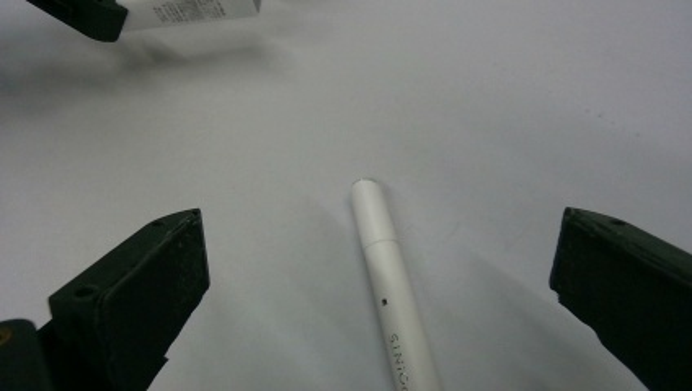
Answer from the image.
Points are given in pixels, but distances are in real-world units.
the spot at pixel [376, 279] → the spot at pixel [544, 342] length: 5.5 cm
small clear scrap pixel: Small clear scrap not found
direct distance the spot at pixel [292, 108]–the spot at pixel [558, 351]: 14.5 cm
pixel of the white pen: [389, 276]
